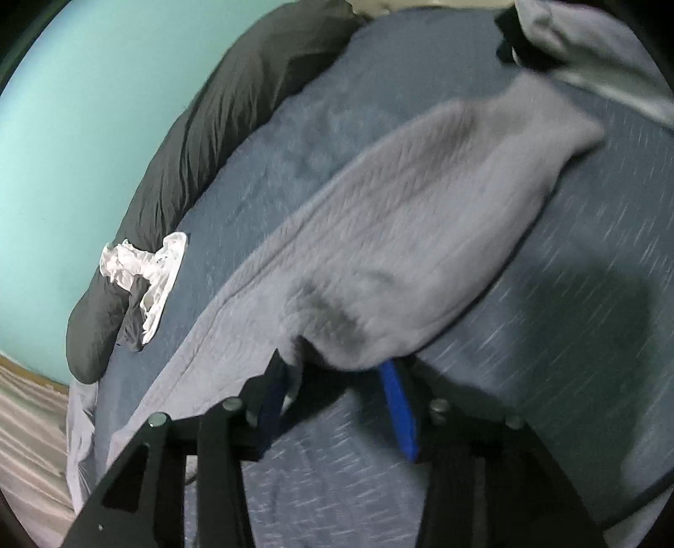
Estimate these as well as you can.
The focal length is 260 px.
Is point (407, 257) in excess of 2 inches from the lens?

Yes

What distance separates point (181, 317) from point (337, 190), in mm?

Roughly 313 millimeters

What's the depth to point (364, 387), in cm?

Roughly 13.0 centimeters

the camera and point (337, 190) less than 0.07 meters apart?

No

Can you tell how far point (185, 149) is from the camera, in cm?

Roughly 51.5 centimeters

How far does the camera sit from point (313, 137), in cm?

Roughly 30.7 centimeters

